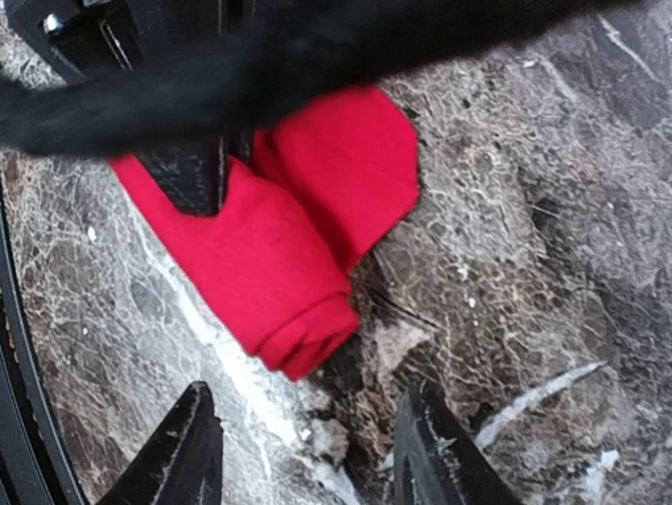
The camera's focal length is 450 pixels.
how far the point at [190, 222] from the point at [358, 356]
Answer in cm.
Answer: approx. 6.0 cm
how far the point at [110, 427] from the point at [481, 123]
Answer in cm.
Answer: approx. 15.6 cm
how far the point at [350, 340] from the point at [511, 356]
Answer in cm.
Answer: approx. 4.7 cm
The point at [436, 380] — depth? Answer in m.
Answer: approx. 0.123 m
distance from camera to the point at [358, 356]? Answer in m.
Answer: approx. 0.127 m
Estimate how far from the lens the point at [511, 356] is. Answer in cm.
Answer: approx. 12.1 cm
